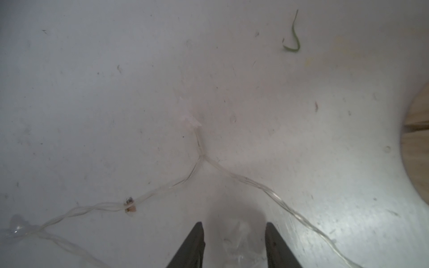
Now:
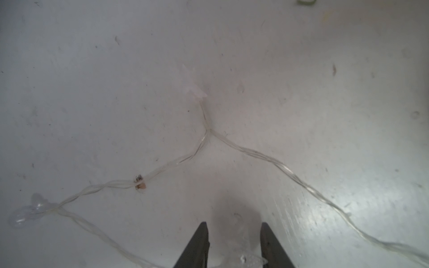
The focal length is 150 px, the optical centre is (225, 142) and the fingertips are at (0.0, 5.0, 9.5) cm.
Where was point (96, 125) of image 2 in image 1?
[90, 146]
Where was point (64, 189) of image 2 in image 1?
[48, 210]
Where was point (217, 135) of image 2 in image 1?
[210, 161]
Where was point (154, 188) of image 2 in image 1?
[145, 211]
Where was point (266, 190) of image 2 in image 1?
[256, 216]
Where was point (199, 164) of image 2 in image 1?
[191, 188]
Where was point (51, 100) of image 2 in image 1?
[46, 120]
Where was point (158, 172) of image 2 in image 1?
[149, 195]
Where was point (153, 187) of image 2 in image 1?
[144, 210]
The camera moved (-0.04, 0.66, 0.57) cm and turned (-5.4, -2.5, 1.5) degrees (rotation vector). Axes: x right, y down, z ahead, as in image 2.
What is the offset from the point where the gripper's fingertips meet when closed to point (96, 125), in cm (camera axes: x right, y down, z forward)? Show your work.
Same point in image 1: (90, 146)
Lens distortion: small, but non-square pixels can throw off triangulation
Depth ≈ 11.7 cm
Right of the camera = (x - centre x) · depth / focal length = (96 - 225) · 11.7 / 150 = -10.1 cm
Down from the camera = (y - centre y) · depth / focal length = (125 - 142) · 11.7 / 150 = -1.3 cm
Offset = (right, down, depth) - fingertips = (-10.1, -1.3, 11.7) - (0.0, 5.0, 9.5) = (-10.1, -6.3, 2.2) cm
Between the fingers? no
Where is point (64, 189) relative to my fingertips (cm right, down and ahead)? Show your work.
Same point in image 1: (48, 210)
Lens distortion: small
Without the rotation = (48, 210) rotated by (5.4, 2.5, -1.5) degrees = (70, 195)
Disparity in x = 70 - 64 = 6 px, too small to triangulate
Depth ≈ 12.4 cm
Right of the camera ≈ -13.4 cm
Down from the camera ≈ 3.6 cm
Offset = (right, down, depth) - fingertips = (-13.4, 3.6, 12.4) - (0.0, 5.0, 9.5) = (-13.4, -1.4, 2.9) cm
Between the fingers? no
